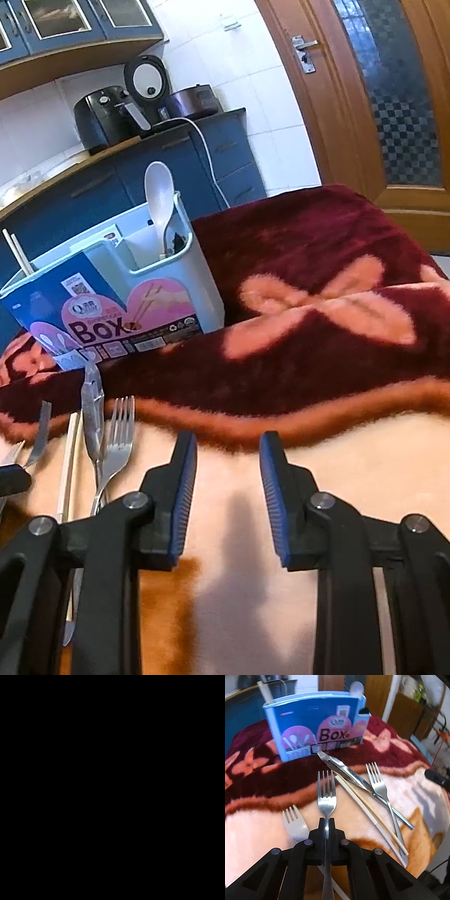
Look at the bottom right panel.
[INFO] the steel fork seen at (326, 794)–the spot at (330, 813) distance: 3cm
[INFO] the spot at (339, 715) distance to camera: 13cm
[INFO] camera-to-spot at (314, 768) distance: 17cm
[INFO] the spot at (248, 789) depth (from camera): 13cm
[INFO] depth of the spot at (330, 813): 13cm
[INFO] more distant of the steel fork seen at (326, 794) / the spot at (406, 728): the spot at (406, 728)
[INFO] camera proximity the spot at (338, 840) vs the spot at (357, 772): the spot at (338, 840)
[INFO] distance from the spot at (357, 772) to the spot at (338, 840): 12cm
